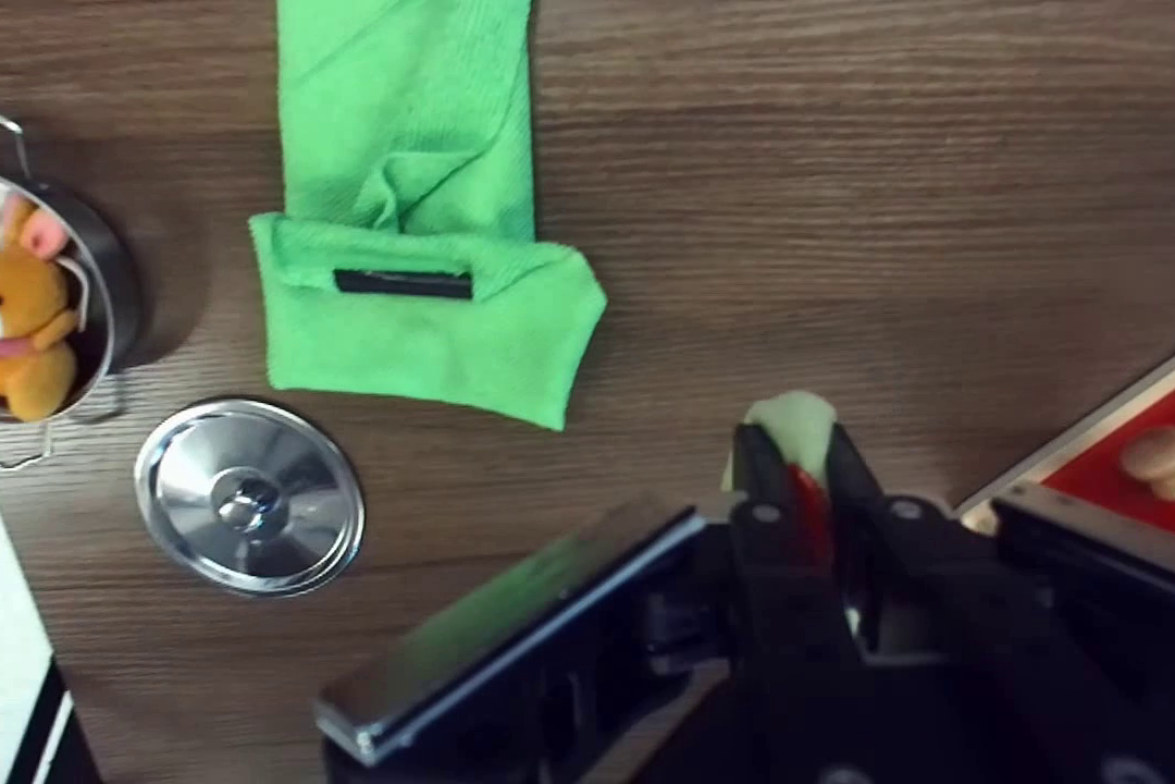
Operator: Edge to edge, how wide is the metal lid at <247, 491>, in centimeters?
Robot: 9.9 cm
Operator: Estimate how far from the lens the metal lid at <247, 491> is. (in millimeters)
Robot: 349 mm
